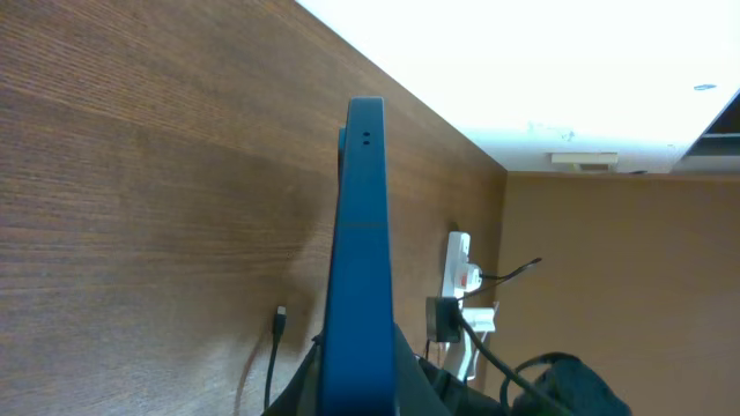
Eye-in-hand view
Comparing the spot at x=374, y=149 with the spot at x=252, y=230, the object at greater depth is the spot at x=252, y=230.
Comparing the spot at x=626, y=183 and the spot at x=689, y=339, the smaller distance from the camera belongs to the spot at x=689, y=339.
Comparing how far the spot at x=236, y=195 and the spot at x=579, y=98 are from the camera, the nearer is the spot at x=236, y=195.
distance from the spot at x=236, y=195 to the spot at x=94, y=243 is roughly 4.1 in
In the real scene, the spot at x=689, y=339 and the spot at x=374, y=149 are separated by 39.4 in, point to point.
